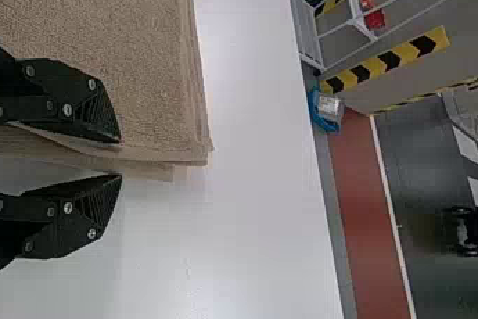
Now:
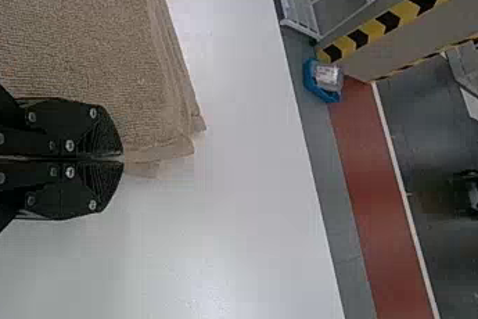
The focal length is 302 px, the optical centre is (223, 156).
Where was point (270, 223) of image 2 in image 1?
[290, 252]
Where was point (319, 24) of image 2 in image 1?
[324, 57]
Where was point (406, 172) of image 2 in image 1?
[398, 204]
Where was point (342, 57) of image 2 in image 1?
[344, 89]
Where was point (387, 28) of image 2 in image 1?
[388, 66]
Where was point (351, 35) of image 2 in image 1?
[353, 70]
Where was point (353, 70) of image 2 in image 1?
[354, 102]
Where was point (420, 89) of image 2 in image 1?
[415, 124]
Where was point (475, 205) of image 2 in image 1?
[463, 242]
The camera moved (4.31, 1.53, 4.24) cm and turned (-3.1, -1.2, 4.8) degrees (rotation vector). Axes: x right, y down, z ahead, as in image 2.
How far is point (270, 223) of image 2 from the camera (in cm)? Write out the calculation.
Match in image 1: (290, 252)
Lens distortion: small
Without the rotation = (290, 252) rotated by (3.1, 1.2, -4.8) degrees = (303, 229)
Shift in x = 303 - 270 = 33 px
Pixels from centre = 303 - 223 = 80 px
Depth = (focal length · move right - pixels from centre · move ahead) / shift = (302 · 4.31 - 80 · 4.24) / 33 = (1301.62 - 339.2) / 33 = 962.42 / 33 = 29.2 cm
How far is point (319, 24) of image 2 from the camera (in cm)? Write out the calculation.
Match in image 1: (324, 57)
Lens distortion: small
Without the rotation = (324, 57) rotated by (3.1, 1.2, -4.8) degrees = (324, 29)
Shift in x = 324 - 319 = 5 px, too small to triangulate
Depth by eye ≈ 211.7 cm
